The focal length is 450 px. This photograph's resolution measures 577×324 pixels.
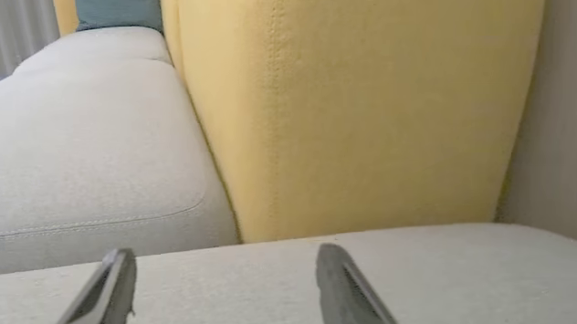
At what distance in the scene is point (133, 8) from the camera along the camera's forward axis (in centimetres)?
244.4

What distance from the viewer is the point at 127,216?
50.9 centimetres

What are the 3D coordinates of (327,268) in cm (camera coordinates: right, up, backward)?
(0.8, -2.3, -9.8)

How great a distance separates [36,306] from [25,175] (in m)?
0.321

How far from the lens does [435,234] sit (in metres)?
0.431

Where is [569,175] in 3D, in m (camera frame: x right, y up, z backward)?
(0.285, -0.016, -0.505)

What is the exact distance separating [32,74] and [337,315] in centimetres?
132.6

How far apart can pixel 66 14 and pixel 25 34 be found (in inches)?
38.63

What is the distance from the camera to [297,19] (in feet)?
1.436

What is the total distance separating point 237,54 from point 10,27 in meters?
3.358

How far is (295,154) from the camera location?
0.480 metres

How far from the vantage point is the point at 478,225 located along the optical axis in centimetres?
46.6

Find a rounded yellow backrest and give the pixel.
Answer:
(355, 44)

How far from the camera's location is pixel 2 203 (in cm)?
49.6

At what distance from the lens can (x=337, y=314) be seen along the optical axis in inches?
3.41

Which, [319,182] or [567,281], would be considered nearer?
[567,281]

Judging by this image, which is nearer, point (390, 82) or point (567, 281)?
point (567, 281)

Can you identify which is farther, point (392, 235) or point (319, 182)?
point (319, 182)
